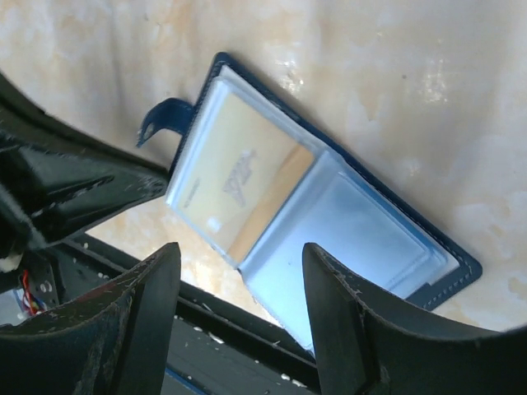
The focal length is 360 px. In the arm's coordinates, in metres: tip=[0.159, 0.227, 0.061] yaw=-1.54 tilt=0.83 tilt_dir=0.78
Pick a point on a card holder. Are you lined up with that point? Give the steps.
Card holder: at (272, 191)
Going straight down, the gripper lands at: (289, 222)
Error right in the picture ~ -0.011 m
Error up in the picture ~ 0.014 m
Picture right, in the arm's axes = (cos(yaw), sin(yaw)) = (cos(-1.54), sin(-1.54)) = (0.031, -1.000)
Picture up, in the arm's axes = (-sin(yaw), cos(yaw)) = (1.000, 0.031)
Move = error right * picture right + error up * picture up = -0.011 * (0.031, -1.000) + 0.014 * (1.000, 0.031) = (0.014, 0.011) m
Target = tip + move = (0.159, 0.227) + (0.014, 0.011) = (0.173, 0.238) m
Length of the move = sqrt(0.014**2 + 0.011**2) = 0.018 m
Lined up (within 0.02 m)? 0.018 < 0.02, so yes
